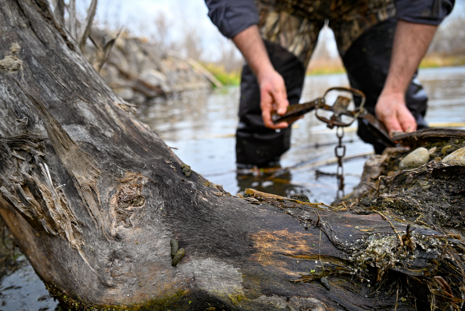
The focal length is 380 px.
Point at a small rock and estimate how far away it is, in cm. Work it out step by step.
Position in the image: (415, 158)
Edges: (399, 167), (428, 152)
Span in the image = √((428 - 399)² + (167 - 152)²) = 33 px
Real span ≈ 8.0 cm
Depth = focal length × real span / span in the image = 380 × 8.0 / 33 = 92.1 cm
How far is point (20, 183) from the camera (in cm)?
78.1
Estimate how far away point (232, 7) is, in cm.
131.4
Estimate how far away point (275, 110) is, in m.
1.323
